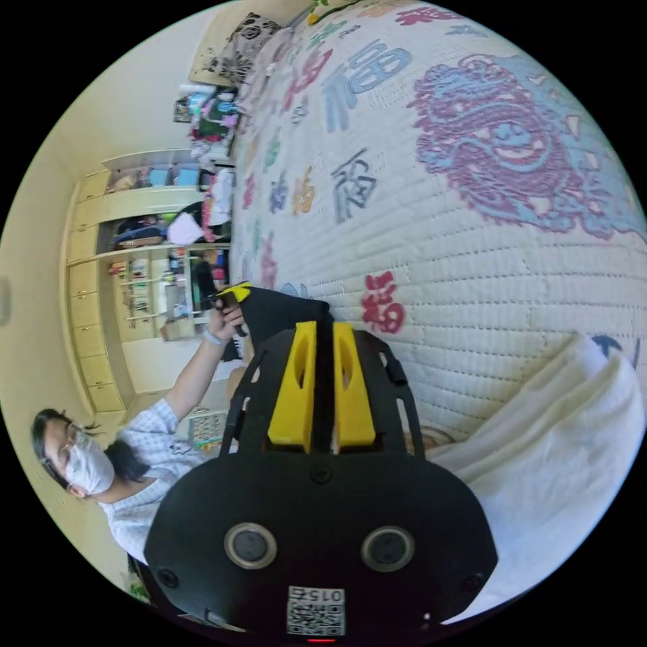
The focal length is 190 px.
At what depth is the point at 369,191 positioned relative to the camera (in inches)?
4.38

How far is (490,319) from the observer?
0.067 metres

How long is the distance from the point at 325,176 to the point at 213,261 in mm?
2142

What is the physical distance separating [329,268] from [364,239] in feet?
0.156

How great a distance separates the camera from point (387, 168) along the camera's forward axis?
0.310ft

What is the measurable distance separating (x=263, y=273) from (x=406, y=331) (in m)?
0.309

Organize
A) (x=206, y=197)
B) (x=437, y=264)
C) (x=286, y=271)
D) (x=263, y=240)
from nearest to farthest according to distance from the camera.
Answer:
(x=437, y=264)
(x=286, y=271)
(x=263, y=240)
(x=206, y=197)

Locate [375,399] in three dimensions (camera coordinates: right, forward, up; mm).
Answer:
(21, 72, -28)

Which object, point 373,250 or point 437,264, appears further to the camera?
point 373,250

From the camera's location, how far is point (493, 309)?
6.5cm

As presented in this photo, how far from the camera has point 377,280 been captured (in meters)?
0.122

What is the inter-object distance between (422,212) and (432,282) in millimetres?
40

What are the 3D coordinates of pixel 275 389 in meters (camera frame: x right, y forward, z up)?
(-0.020, 0.075, -0.025)

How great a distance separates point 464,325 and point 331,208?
0.141 metres

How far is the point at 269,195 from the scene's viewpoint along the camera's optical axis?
274 millimetres

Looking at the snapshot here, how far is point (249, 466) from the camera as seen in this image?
4.5 centimetres

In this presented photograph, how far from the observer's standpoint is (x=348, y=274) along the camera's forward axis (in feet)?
0.479

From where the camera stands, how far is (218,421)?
4.954 feet

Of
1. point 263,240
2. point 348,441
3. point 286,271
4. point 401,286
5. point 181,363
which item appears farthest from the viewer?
point 181,363

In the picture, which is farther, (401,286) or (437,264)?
(401,286)

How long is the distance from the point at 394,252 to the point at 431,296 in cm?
3.6

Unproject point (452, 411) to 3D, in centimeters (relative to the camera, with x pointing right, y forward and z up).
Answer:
(7.2, 8.6, -4.6)

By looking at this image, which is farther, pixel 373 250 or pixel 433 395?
pixel 373 250
